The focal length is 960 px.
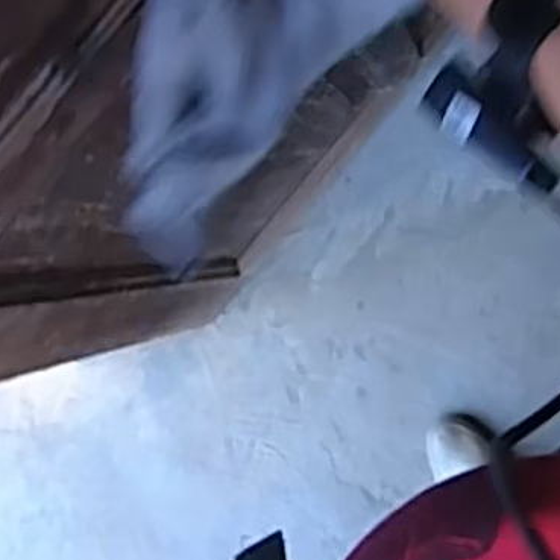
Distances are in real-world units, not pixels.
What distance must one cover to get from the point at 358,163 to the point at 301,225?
110 mm

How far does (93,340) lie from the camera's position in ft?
2.886

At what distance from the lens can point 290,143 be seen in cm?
98.7

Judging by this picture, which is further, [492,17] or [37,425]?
[37,425]

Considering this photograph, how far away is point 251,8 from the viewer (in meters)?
0.485

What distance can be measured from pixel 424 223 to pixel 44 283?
616 mm

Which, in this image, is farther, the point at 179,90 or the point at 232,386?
the point at 232,386

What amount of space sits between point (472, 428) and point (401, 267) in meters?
0.217

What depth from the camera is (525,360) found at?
118.6cm

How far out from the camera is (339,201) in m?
1.230

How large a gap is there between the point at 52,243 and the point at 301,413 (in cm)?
64.6

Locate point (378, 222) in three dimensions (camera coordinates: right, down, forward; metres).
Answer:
(0.126, -0.074, 1.229)

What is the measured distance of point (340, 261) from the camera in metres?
1.241

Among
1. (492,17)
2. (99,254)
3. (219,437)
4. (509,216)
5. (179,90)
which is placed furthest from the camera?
(219,437)

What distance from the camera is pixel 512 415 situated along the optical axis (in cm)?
120.1

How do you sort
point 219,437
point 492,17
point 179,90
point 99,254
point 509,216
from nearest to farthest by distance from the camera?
point 492,17 < point 179,90 < point 99,254 < point 509,216 < point 219,437

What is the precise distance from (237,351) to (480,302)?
32.2cm

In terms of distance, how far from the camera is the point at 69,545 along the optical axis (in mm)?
1339

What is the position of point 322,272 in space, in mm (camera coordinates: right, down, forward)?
(55, -10, 1247)

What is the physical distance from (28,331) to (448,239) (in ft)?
2.072

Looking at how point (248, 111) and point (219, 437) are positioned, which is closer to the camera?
point (248, 111)

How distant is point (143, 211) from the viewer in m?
0.570

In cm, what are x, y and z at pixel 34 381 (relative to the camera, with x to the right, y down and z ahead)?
(-31.6, 12.8, 129.7)
